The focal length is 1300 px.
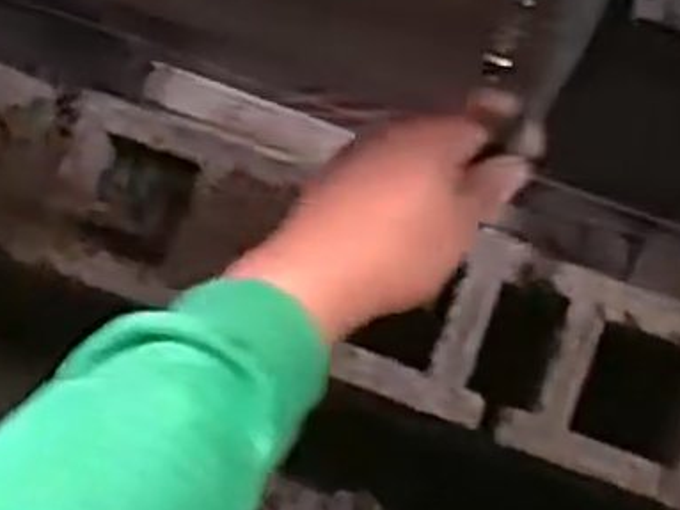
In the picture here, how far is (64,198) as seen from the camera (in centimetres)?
96.7

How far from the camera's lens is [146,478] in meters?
0.380

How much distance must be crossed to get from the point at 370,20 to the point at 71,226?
1.275m

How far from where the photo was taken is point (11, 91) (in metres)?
1.047

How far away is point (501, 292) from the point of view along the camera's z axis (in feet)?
3.360

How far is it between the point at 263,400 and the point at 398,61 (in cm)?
176.9

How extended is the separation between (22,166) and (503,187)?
1.624 feet

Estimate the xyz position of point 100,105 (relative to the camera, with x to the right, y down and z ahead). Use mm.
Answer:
(-186, -116, 1011)

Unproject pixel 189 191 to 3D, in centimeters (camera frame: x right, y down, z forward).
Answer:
(-11.7, -4.9, 100.3)

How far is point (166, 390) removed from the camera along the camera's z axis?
1.420ft

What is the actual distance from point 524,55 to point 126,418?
1.398 m

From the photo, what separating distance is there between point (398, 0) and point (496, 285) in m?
1.222

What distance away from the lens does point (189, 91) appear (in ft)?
8.622

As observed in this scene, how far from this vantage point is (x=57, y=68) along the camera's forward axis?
255.2cm

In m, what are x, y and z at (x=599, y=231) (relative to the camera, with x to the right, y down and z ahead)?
(0.486, -0.043, 2.424)

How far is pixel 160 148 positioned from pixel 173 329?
557mm

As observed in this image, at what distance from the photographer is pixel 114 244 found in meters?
0.982

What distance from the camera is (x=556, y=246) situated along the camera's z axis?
2493 millimetres
